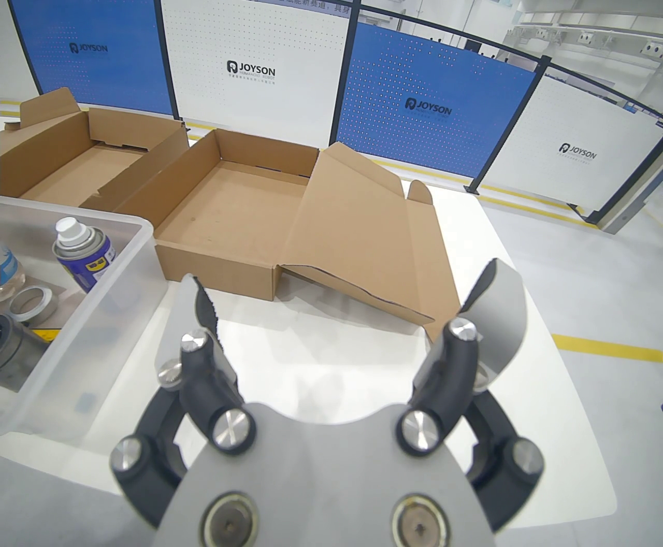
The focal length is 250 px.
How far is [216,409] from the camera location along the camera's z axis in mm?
65

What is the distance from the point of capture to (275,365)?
266 mm

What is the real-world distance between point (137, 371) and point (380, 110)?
2.31m

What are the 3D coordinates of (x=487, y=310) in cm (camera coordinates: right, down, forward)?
(5.3, 1.6, 8.3)

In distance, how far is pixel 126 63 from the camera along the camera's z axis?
191.1 centimetres

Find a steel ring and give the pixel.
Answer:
(34, 302)

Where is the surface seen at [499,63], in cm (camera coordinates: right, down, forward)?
(121.0, -142.7, 166.5)

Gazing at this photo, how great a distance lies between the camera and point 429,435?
0.180 ft

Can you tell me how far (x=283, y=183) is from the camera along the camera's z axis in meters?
0.49

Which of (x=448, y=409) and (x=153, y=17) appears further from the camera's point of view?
(x=153, y=17)

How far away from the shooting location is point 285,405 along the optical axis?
9.53 inches

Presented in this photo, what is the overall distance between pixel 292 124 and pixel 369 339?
231.4 centimetres

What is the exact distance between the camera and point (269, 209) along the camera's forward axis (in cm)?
43.4

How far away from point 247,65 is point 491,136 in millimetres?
2067

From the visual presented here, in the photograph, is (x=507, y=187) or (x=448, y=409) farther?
(x=507, y=187)

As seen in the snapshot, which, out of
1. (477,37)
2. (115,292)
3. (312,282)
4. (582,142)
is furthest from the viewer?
(582,142)

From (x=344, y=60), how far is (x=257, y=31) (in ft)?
2.20

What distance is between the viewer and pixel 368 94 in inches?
76.25
